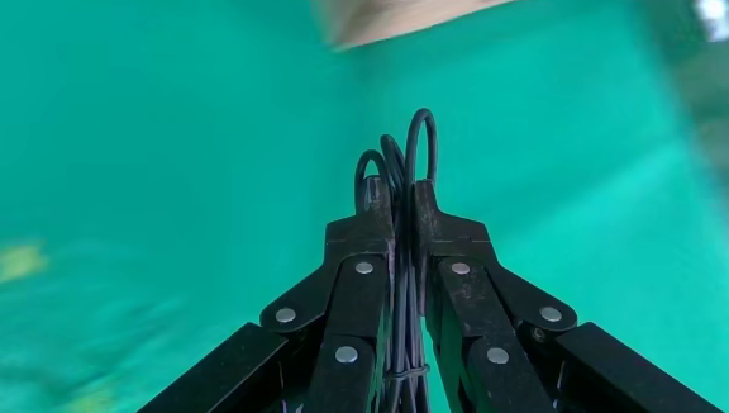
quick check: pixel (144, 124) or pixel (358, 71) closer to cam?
The closer one is pixel (144, 124).
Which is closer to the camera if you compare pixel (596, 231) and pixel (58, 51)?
Pixel (58, 51), it seems.
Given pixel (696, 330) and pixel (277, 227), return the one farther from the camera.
Pixel (696, 330) is farther.
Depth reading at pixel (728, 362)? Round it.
I'd say 31 cm.
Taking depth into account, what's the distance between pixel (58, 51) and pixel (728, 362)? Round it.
That's roughly 37 cm.
